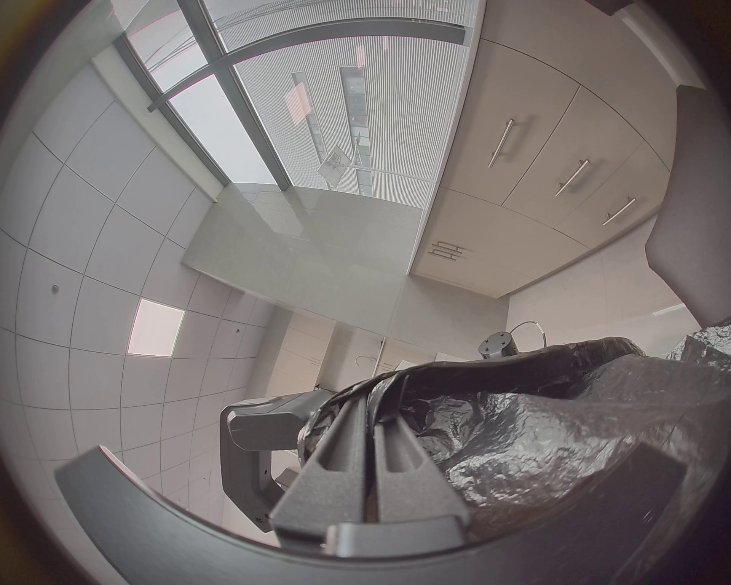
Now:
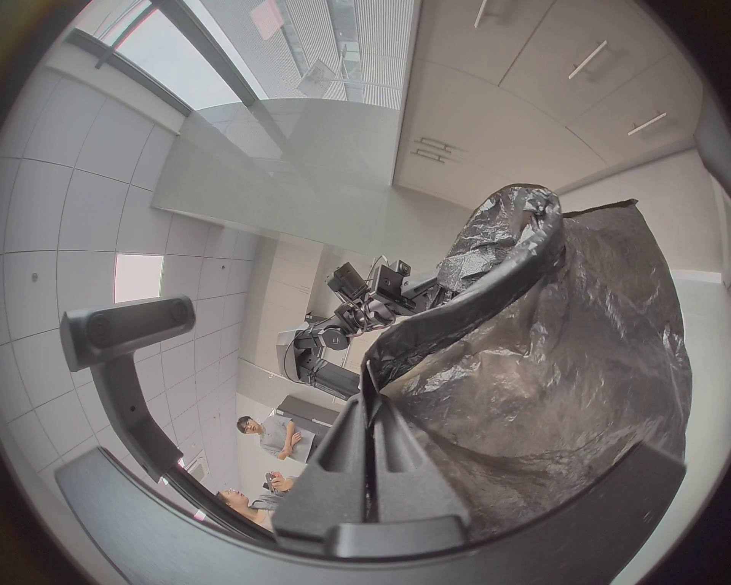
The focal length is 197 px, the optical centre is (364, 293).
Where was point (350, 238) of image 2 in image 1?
[372, 321]
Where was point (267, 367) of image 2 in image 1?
hidden
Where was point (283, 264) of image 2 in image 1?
[296, 335]
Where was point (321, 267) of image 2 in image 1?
[332, 341]
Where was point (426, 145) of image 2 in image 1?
[441, 247]
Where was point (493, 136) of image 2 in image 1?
[496, 240]
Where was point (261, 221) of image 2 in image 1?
[291, 299]
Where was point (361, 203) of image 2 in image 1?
[382, 290]
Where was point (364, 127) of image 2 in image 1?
[384, 222]
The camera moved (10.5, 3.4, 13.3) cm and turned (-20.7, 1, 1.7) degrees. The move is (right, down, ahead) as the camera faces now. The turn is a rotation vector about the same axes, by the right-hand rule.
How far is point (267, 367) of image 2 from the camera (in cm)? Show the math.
Same point in image 1: hidden, so can't triangulate
Estimated depth ≈ 291.6 cm
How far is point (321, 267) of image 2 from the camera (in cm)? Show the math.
Same point in image 1: (332, 341)
Lens distortion: small
With the camera's turn undone = (332, 341) rotated by (20.7, -1, -1.7) degrees = (330, 270)
Disparity in x = 330 − 321 = 9 px, too small to triangulate
Estimated depth ≈ 276.7 cm
